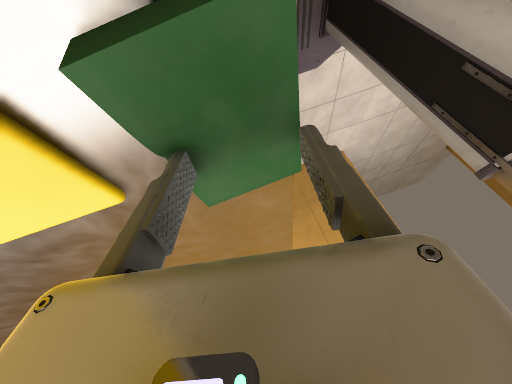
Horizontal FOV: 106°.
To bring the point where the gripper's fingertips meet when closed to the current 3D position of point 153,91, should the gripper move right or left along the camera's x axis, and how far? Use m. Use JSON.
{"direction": "left", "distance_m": 0.041}

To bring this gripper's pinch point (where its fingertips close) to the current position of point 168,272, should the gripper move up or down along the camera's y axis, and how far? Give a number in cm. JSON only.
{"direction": "down", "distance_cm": 5.2}

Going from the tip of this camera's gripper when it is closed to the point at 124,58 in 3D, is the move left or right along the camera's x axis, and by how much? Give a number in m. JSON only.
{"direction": "left", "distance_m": 0.046}

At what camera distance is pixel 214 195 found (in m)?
0.182

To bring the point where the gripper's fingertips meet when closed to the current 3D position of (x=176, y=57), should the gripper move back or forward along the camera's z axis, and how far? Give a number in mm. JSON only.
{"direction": "back", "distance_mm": 58}

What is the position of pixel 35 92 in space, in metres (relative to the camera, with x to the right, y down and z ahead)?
(-0.118, -0.053, 0.103)

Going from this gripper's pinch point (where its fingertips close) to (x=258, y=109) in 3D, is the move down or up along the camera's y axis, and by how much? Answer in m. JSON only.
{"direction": "up", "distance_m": 0.020}

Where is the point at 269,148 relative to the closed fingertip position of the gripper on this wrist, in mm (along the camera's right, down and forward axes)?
(19, -3, 9)

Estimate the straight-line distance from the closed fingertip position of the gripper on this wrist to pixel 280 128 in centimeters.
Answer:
3.0

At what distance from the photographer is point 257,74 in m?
0.101

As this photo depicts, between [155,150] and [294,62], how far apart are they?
0.319 feet

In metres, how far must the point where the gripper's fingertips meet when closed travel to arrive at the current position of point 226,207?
0.139

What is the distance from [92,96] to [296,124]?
0.115 metres

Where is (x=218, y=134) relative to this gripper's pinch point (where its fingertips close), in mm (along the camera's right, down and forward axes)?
(-16, -6, -16)

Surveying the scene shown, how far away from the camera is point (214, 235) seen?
336 millimetres

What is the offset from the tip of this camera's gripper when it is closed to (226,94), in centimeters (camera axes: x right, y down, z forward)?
(-0.8, -2.2, -3.7)

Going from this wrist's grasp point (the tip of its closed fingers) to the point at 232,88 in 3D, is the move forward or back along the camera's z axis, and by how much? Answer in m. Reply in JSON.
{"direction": "back", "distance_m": 0.039}

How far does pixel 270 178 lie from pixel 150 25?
134 mm

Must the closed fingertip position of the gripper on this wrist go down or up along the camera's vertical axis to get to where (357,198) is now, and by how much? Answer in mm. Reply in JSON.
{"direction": "down", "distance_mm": 34}

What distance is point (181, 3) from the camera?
0.079 metres
